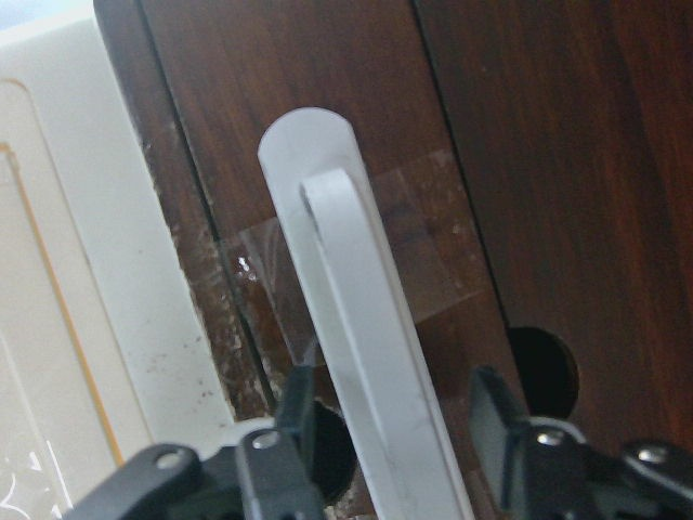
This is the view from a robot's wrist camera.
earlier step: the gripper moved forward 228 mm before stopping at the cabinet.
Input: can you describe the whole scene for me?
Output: a white handle-shaped piece runs diagonally over dark reddish-brown wood, with clear tape stuck across the wood near it. a cream panel with an orange-brown line is on the left, and the wood's edge beside it looks worn. two black gripper fingers with silver screws poke in from the bottom.
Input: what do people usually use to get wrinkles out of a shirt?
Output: an iron
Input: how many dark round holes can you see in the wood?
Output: there are two dark round holes in the wood.
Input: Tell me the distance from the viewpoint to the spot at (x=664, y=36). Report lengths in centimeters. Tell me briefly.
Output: Looks like 16.6 cm.
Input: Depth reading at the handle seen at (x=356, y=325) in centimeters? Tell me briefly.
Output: Around 12.9 cm.
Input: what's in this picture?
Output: a long white handle-like piece on a dark brown wooden surface, with black gripper fingers at the bottom edge.
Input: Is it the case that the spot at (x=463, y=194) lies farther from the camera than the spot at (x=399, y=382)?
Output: yes
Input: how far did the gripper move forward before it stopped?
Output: 228 mm
